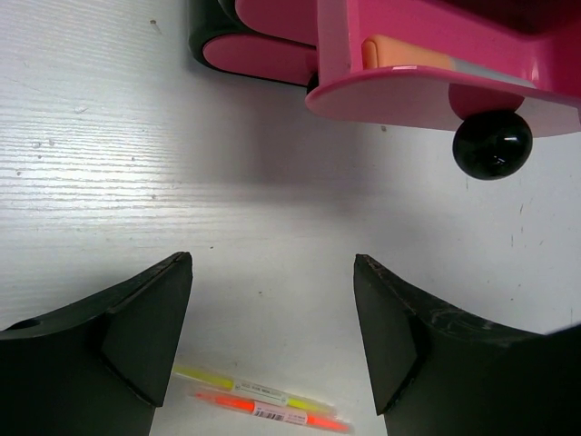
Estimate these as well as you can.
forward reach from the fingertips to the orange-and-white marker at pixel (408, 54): 5.3 cm
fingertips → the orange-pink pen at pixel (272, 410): 17.4 cm
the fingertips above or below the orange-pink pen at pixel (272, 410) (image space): above
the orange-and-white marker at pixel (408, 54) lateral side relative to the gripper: right
